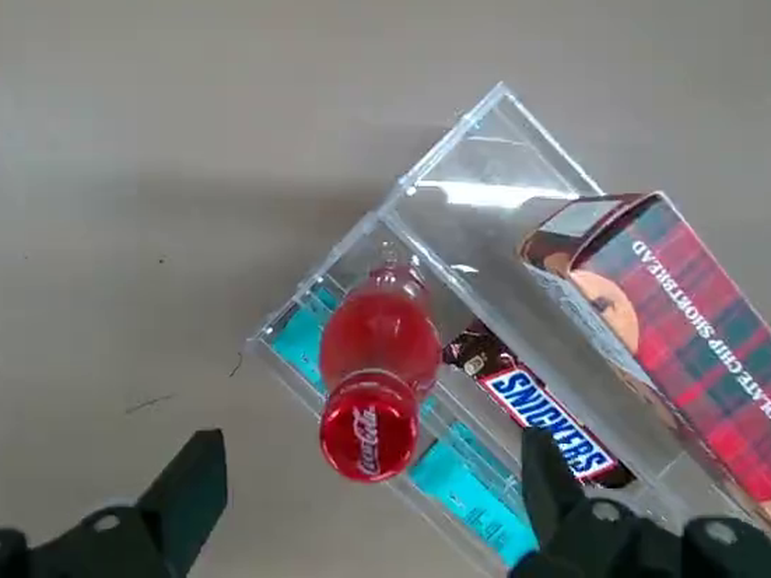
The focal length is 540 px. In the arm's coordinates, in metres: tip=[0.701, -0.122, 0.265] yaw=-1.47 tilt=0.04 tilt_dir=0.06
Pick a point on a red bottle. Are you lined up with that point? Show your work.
Red bottle: pixel (382, 350)
Where the gripper would land: (377, 434)
Offset right in the image ≈ 0.000 m
Offset up in the image ≈ 0.015 m
Image right, in the arm's axes = (cos(yaw), sin(yaw)) = (cos(-1.47), sin(-1.47)) = (0.101, -0.995)
Image up, in the arm's axes = (-sin(yaw), cos(yaw)) = (0.995, 0.101)
Move = offset right * image right + offset up * image up = 0.000 * (0.101, -0.995) + 0.015 * (0.995, 0.101) = (0.015, 0.002) m
Target = tip + move = (0.701, -0.122) + (0.015, 0.002) = (0.716, -0.120) m
Length of the move = sqrt(0.015^2 + 0.002^2) = 0.015 m
Lined up (within 0.02 m)? 0.015 < 0.02, so yes
